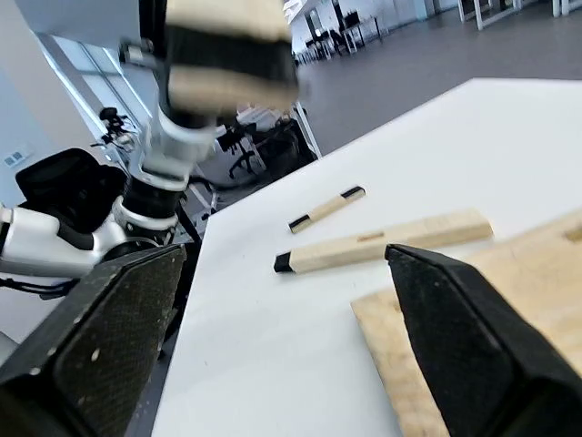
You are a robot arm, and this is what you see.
Which is more close to camera, the spot at pixel (93,270) or the spot at pixel (351,263)? -> spot at pixel (93,270)
Please verify whether the lens is less than 20 cm from the spot at pixel (120,242). (Y/N) -> N.
From where the camera is, is the spot at pixel (75,254) the more distant one compared to the spot at pixel (207,235)? (Y/N) -> N.
What distance is the spot at pixel (135,275) from the camera at in cm? -> 6.9
Find the distance between the spot at pixel (179,167) and the camera. I need it in cm. -> 30.2
how far away is the spot at pixel (135,275) from the spot at pixel (207,235)
I need it in cm. -> 58.7
